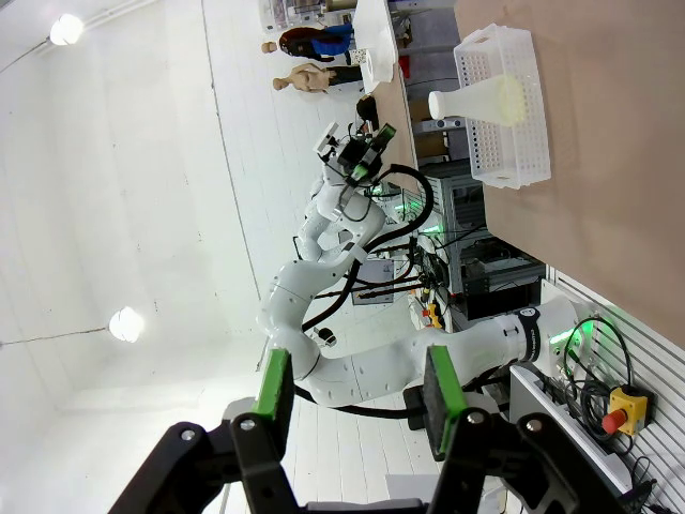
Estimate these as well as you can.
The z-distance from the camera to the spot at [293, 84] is 3.81m.
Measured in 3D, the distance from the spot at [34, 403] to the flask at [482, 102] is 5.14m.
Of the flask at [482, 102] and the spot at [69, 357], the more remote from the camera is the spot at [69, 357].
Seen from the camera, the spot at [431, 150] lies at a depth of 3.90m.
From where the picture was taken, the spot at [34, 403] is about 3.33m away.
